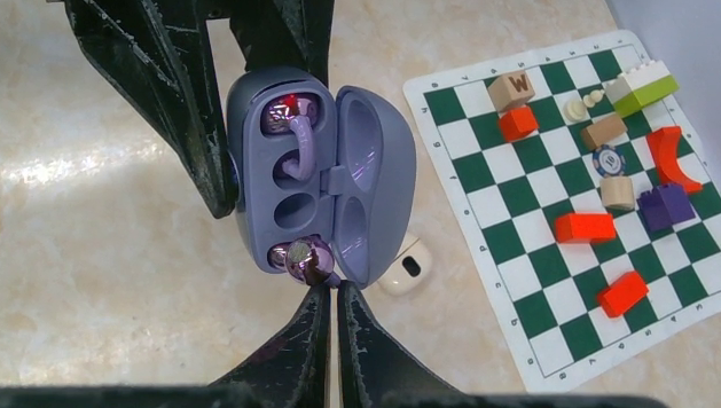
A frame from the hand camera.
Query: Order the spot at [177, 89] and the spot at [251, 32] by distance to the camera: which is closest?
Result: spot at [177, 89]
Query: I'd like to know the distance between the spot at [127, 193] and the spot at [251, 32]. Give it in cm. Number only.
Result: 28.2
Query: In this image, which is closer: the spot at [290, 391] or the spot at [181, 376]?
Result: spot at [290, 391]
Query: What is the depth value of the spot at [667, 165] in cm? Number only.
Result: 55.5
Query: Tell me how far into the scene the spot at [127, 193] sits, measured from the camera. Give it in cm. Number only.
Result: 40.6
Query: Guess how far the spot at [171, 68] is from the lens. Give it in cm. Number only.
Result: 13.5
